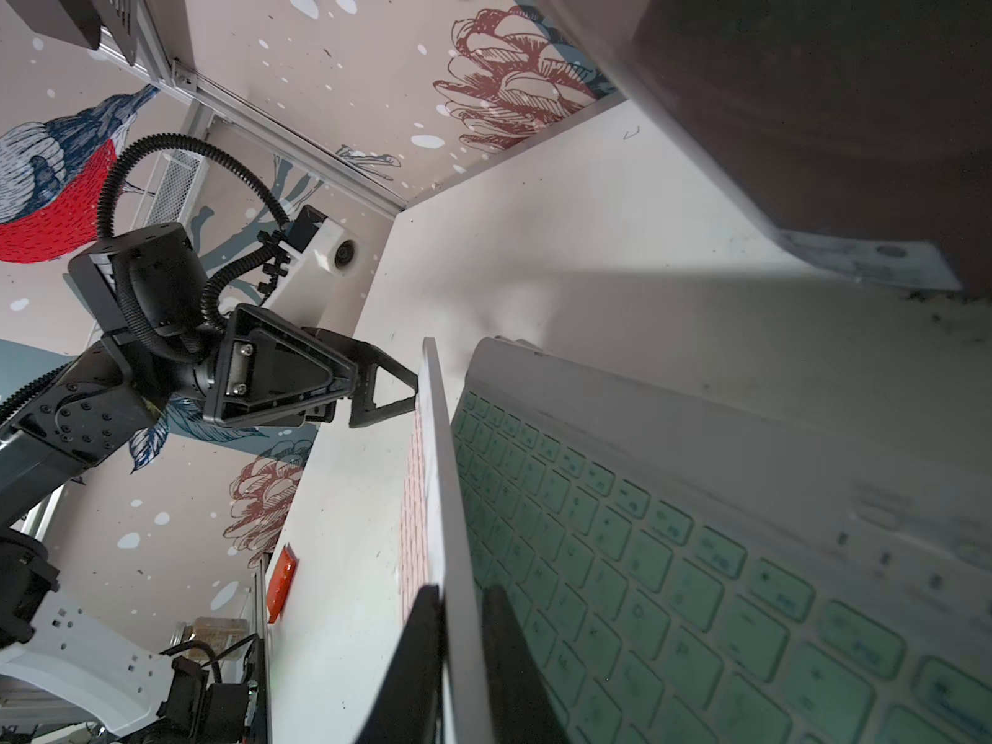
Ignoring sideways offset, the green keypad at column 641, row 580 is ahead of the fingertips along the gripper's pointing direction by 3.1 cm.
The TCP must translate sideways to align with the green keypad at column 641, row 580, by 5.8 cm to the right.
